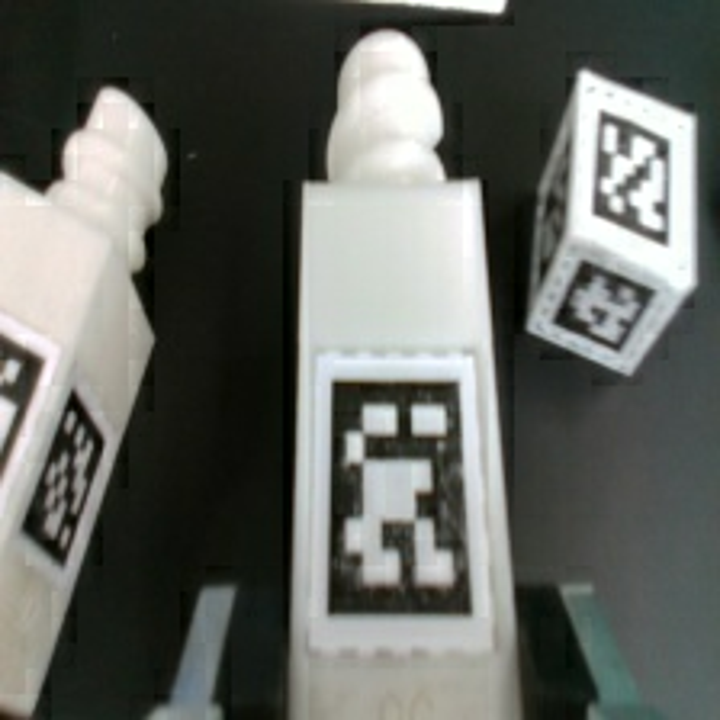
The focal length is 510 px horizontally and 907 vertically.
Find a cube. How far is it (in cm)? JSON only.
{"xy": [612, 220], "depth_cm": 12.7}
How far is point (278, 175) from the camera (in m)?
0.162
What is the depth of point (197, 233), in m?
0.155
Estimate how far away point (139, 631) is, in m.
0.127
